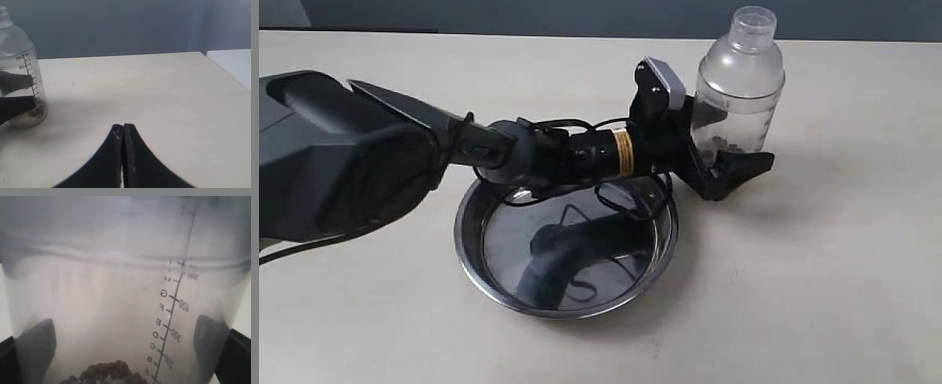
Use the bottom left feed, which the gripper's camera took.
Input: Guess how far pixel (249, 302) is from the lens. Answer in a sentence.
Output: The estimated depth of pixel (249, 302) from the camera is 30.1 cm.
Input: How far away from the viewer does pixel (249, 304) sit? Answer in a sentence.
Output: From the lens, pixel (249, 304) is about 29.9 cm away.
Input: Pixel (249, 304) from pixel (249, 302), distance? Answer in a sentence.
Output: Going straight from pixel (249, 304) to pixel (249, 302) covers 0.3 cm.
